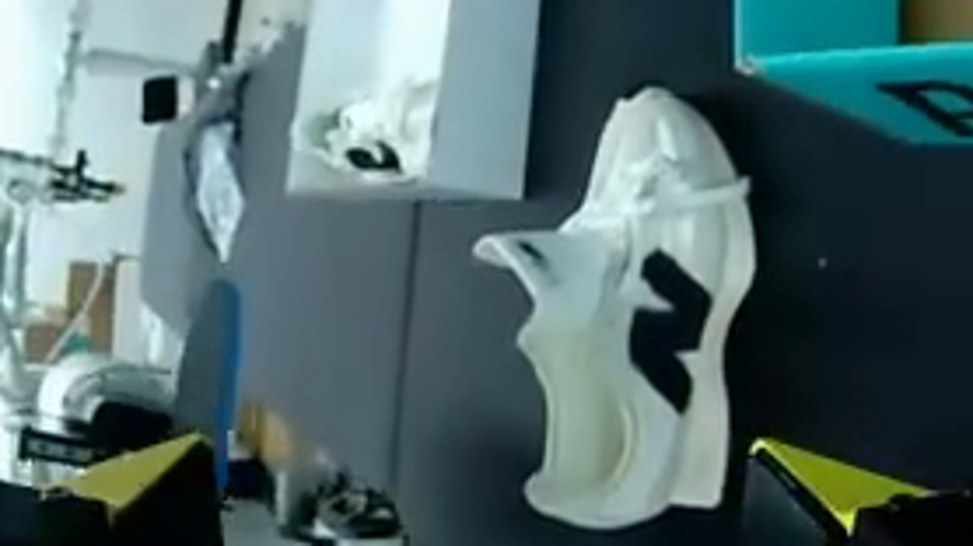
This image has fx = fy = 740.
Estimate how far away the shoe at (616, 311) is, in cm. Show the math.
Physical span: about 14.8 cm
Edges: (518, 332), (748, 285)
Span in pixels = sqrt((748 - 518)^2 + (332 - 285)^2) = 235 px
Depth = focal length * physical span / span in pixels = 740 * 14.8 / 235 = 46.6 cm
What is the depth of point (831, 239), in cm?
40.4
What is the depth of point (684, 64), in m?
0.524
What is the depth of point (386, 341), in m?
0.871
